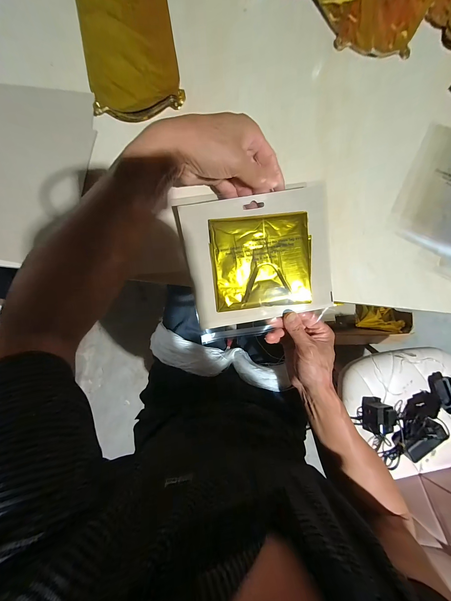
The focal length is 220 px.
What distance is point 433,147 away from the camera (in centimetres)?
33.3

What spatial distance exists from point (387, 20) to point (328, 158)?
24.0cm

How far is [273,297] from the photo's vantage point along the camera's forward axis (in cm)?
29.1

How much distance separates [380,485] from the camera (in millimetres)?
322

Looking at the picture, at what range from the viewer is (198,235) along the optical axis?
11.04 inches

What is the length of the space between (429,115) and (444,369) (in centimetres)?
71.0

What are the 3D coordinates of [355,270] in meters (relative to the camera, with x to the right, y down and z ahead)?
(0.191, -0.043, 0.316)

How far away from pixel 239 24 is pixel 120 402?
4.084 feet

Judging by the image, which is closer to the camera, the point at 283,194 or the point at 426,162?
the point at 283,194

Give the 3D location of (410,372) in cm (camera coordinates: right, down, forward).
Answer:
(57.1, 22.1, 66.5)

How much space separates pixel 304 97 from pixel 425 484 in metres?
1.012

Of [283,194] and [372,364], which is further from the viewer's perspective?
[372,364]

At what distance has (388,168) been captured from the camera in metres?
0.327

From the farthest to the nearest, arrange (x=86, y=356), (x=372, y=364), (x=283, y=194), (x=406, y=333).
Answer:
(x=86, y=356), (x=406, y=333), (x=372, y=364), (x=283, y=194)

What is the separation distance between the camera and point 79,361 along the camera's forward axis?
105.1cm

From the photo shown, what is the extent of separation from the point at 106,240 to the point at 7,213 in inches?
9.49

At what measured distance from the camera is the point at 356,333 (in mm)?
1062

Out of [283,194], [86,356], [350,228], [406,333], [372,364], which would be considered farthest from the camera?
[86,356]

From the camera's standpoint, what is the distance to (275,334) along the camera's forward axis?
0.318m

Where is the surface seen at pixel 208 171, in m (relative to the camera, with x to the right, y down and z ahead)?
(-0.018, -0.135, 0.224)

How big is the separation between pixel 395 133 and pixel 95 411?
1340 mm

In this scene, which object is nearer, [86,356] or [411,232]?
[411,232]

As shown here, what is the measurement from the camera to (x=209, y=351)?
0.430 metres
